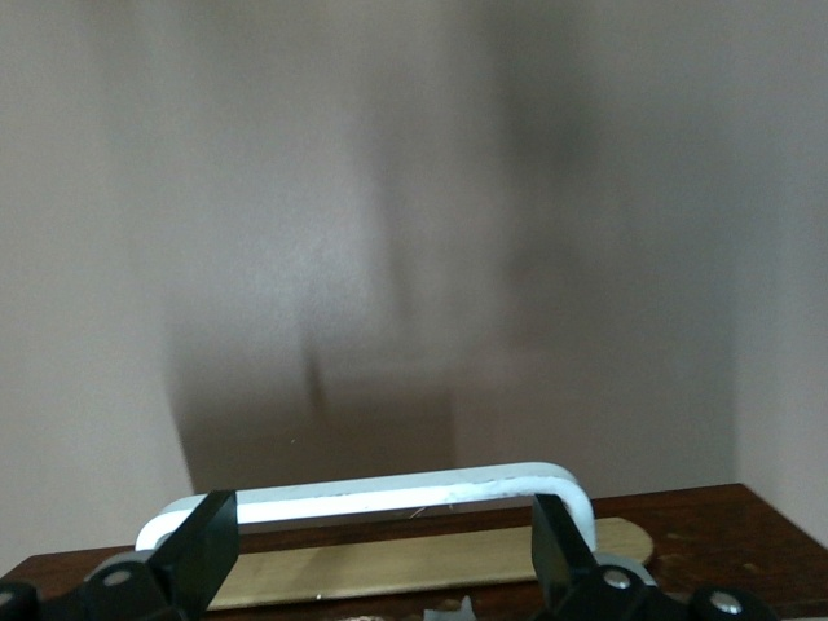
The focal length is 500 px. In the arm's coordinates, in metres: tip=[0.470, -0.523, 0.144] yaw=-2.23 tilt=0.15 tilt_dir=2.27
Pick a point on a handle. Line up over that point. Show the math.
Handle: at (375, 494)
Spot straight below the gripper: (386, 505)
Error right in the picture ≈ -0.003 m
Error up in the picture ≈ 0.005 m
Picture right, in the arm's axes = (cos(yaw), sin(yaw)) = (cos(-2.23), sin(-2.23)) = (-0.612, -0.790)
Picture up, in the arm's axes = (-sin(yaw), cos(yaw)) = (0.790, -0.612)
Move = error right * picture right + error up * picture up = -0.003 * (-0.612, -0.790) + 0.005 * (0.790, -0.612) = (0.006, -0.001) m
Target = tip + move = (0.470, -0.523) + (0.006, -0.001) = (0.476, -0.524) m
Length of the move = sqrt(0.006^2 + (-0.001)^2) = 0.006 m
Already lined up (within 0.02 m)? 0.006 < 0.02, so yes
